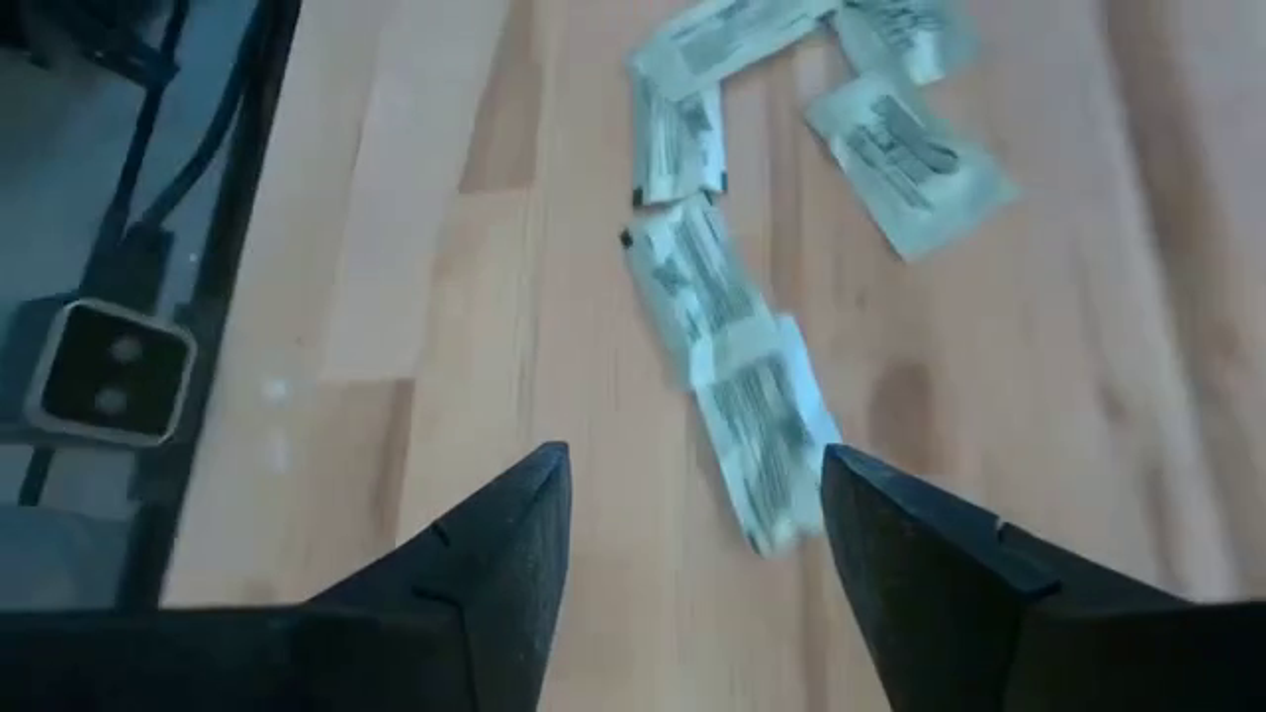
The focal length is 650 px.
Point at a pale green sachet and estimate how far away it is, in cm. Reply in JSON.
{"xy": [934, 186], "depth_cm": 18.5}
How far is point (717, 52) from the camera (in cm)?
22.3
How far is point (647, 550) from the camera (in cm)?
18.1
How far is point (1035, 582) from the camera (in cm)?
6.2
